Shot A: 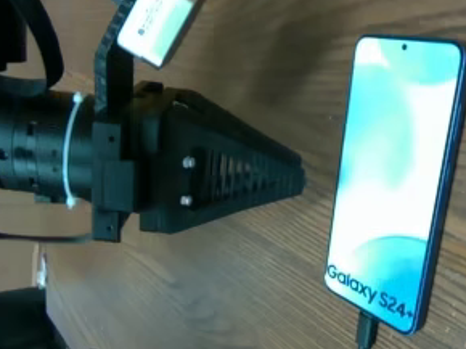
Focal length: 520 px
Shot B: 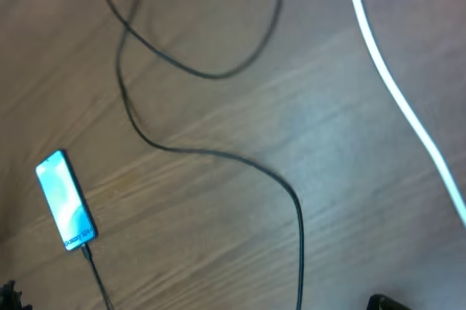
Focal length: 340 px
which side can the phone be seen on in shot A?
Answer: right
